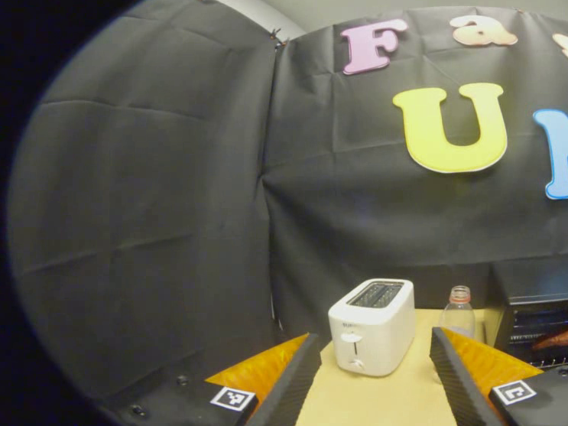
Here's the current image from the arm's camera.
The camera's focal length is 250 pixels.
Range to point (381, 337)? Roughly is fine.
approximately 0.35 metres
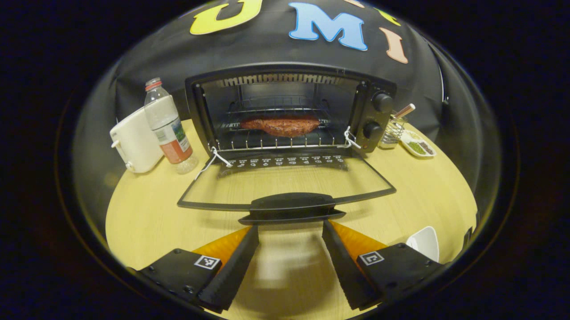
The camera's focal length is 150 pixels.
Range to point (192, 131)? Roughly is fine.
approximately 0.41 metres
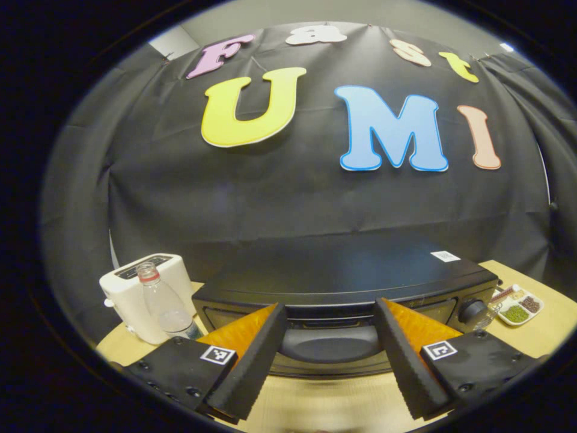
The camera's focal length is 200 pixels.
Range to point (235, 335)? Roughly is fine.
approximately 0.09 metres
